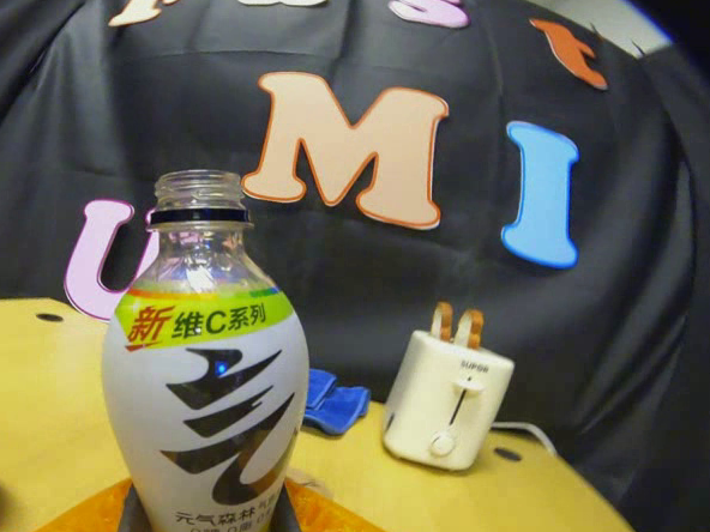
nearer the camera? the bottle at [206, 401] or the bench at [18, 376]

the bottle

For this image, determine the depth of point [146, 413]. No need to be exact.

roughly 0.07 metres

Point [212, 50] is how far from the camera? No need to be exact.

roughly 0.75 metres

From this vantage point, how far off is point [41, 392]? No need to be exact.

roughly 0.31 metres

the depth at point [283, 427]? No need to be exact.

roughly 0.09 metres

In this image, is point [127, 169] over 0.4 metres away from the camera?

yep

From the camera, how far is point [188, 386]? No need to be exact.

roughly 0.07 metres

